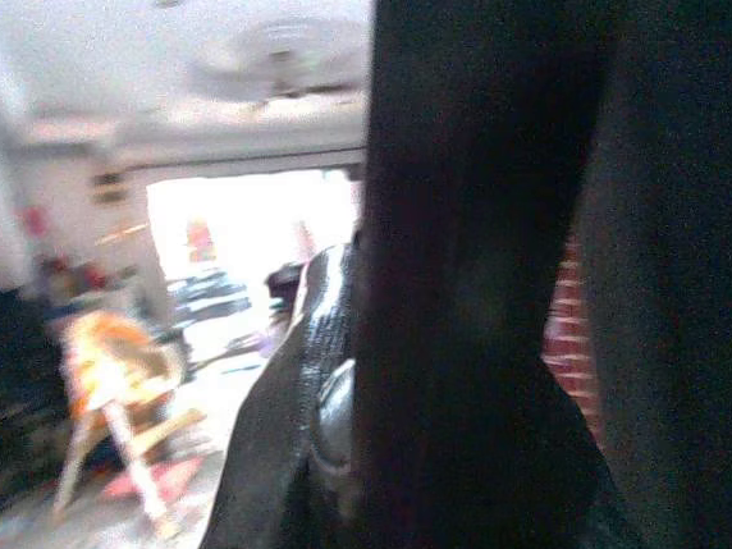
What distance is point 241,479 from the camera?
0.059 m

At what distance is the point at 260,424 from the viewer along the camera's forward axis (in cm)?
6.3

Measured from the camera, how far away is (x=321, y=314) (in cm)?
7.2

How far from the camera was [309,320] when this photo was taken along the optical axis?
7.3 cm

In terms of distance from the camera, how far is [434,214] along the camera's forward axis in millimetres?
53

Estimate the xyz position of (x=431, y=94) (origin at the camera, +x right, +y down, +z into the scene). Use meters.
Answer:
(0.006, -0.017, 0.050)

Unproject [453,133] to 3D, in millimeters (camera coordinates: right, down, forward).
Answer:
(8, -14, 51)

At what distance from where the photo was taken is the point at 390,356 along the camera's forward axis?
0.190 ft

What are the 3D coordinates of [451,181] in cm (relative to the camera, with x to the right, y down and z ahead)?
(0.8, -0.9, 5.2)

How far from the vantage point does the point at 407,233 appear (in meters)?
0.055

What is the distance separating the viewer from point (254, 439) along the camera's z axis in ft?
0.203

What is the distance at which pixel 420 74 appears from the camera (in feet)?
0.163
